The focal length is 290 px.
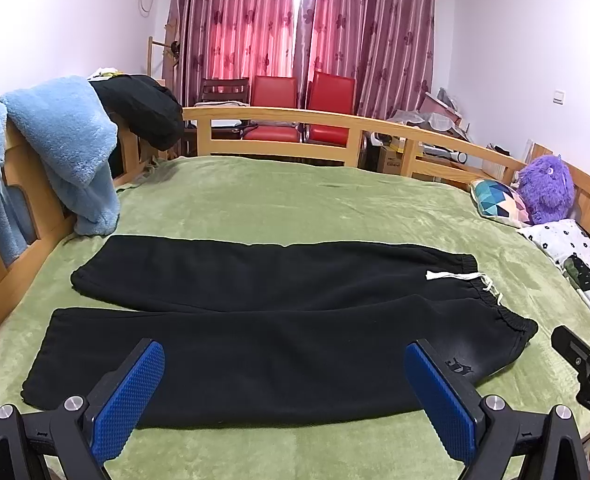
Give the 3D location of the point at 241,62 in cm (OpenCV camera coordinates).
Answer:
(-44.7, -153.9, 211.7)

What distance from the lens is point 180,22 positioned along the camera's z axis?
187.8cm

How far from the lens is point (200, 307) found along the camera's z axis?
18.65 inches

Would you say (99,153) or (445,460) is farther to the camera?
(99,153)

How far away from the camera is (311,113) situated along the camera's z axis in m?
1.124

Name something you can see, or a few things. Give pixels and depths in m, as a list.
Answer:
- wooden bed rail [336, 122]: 1.146 m
- green blanket [290, 197]: 0.946 m
- black garment [140, 108]: 0.742 m

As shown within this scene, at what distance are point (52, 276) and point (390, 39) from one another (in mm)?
2830

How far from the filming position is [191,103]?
2.253 metres

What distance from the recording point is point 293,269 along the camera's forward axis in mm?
587

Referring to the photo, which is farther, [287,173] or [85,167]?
[287,173]

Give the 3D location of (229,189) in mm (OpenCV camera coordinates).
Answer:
(-224, -173, 962)

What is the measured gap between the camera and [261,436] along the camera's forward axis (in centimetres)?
29.5

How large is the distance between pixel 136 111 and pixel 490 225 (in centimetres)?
137.5

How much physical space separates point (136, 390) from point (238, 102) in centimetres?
234.9

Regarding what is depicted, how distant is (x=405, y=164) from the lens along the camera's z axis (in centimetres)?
124.7

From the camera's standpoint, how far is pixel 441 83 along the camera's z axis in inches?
87.79

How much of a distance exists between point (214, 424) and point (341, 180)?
3.250 feet

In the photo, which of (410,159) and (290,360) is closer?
(290,360)
